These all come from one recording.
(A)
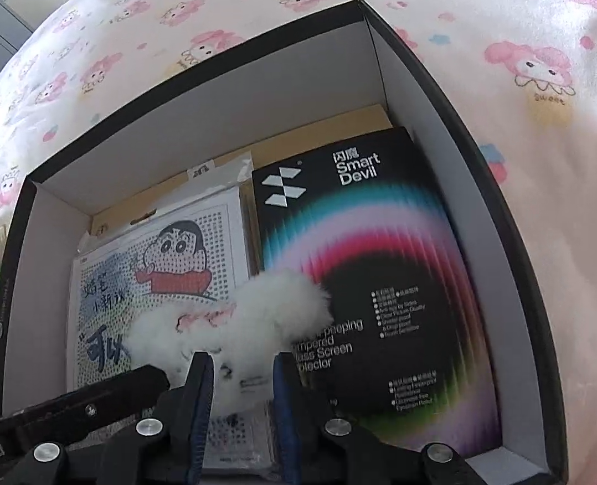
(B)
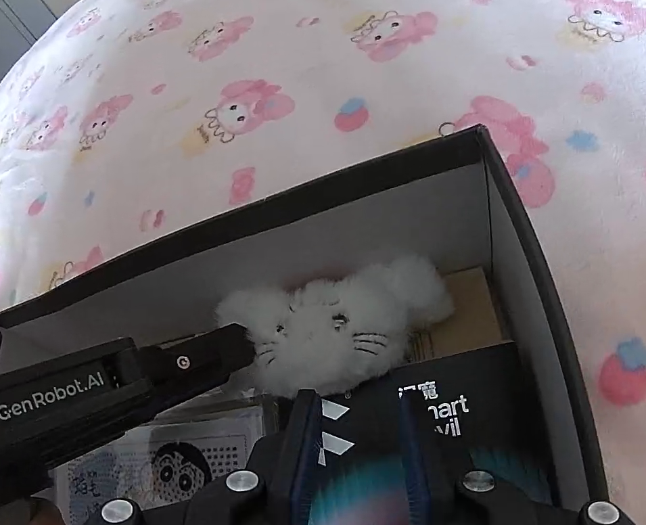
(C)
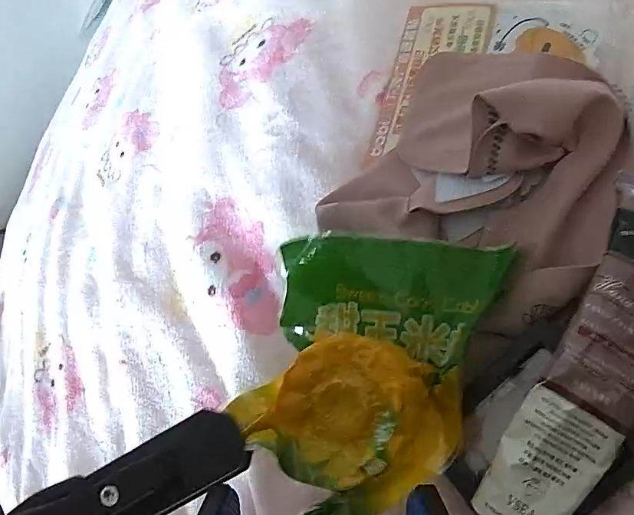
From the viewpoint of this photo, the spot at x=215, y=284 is 297 mm away.
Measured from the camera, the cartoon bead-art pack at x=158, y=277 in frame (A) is 203 mm away.
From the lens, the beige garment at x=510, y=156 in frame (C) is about 187 mm away.
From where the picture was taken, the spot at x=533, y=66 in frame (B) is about 250 mm away.
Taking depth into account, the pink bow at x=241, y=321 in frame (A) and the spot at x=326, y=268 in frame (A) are 52 mm apart.
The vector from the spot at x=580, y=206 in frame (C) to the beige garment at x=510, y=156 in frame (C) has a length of 36 mm.
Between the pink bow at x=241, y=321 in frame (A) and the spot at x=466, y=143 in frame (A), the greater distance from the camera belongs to the pink bow at x=241, y=321 in frame (A).
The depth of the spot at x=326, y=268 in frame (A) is 171 mm.
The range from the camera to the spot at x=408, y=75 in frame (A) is 147 mm.
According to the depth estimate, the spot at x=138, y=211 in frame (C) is 381 mm from the camera.
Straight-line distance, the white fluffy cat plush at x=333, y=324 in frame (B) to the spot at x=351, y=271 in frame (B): 29 mm.
